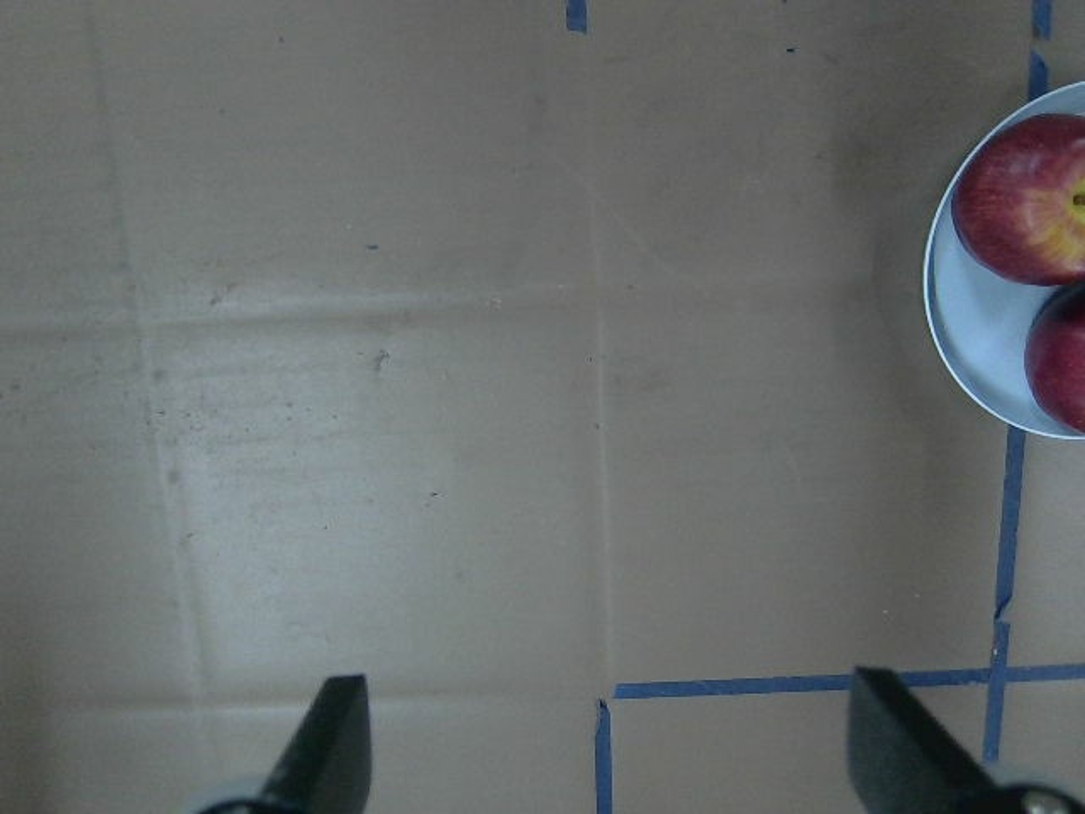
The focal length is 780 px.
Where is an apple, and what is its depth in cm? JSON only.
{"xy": [1019, 199], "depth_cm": 34.5}
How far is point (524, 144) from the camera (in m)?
0.407
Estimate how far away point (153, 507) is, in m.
0.447
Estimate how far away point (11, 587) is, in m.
0.457
